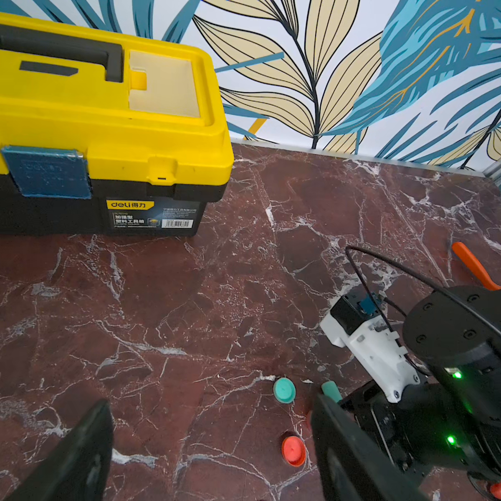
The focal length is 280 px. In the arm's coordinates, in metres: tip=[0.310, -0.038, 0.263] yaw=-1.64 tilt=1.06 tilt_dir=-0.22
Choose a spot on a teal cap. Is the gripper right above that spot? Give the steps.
Teal cap: pixel (284, 387)
Where the gripper would land: (152, 431)
Offset right in the image ≈ 0.156 m
Offset up in the image ≈ 0.044 m
Image right, in the arm's axes = (cos(yaw), sin(yaw)) = (cos(-1.64), sin(-1.64)) = (-0.069, -0.998)
Image up, in the arm's axes = (-sin(yaw), cos(yaw)) = (0.998, -0.069)
Move = offset right * image right + offset up * image up = 0.156 * (-0.069, -0.998) + 0.044 * (0.998, -0.069) = (0.033, -0.159) m
New position = tip + move = (0.310, -0.038) + (0.033, -0.159) = (0.343, -0.197) m
Length of the move = sqrt(0.033^2 + (-0.159)^2) = 0.162 m
Lined up (within 0.02 m)? 0.162 >= 0.02, so no
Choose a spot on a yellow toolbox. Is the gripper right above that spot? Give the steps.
Yellow toolbox: pixel (14, 124)
Where the gripper would land: (152, 431)
Offset right in the image ≈ -0.149 m
Offset up in the image ≈ 0.200 m
Image right, in the arm's axes = (cos(yaw), sin(yaw)) = (cos(-1.64), sin(-1.64)) = (-0.069, -0.998)
Image up, in the arm's axes = (-sin(yaw), cos(yaw)) = (0.998, -0.069)
Move = offset right * image right + offset up * image up = -0.149 * (-0.069, -0.998) + 0.200 * (0.998, -0.069) = (0.210, 0.135) m
New position = tip + move = (0.310, -0.038) + (0.210, 0.135) = (0.520, 0.097) m
Length of the move = sqrt(0.210^2 + 0.135^2) = 0.250 m
Lined up (within 0.02 m)? 0.250 >= 0.02, so no
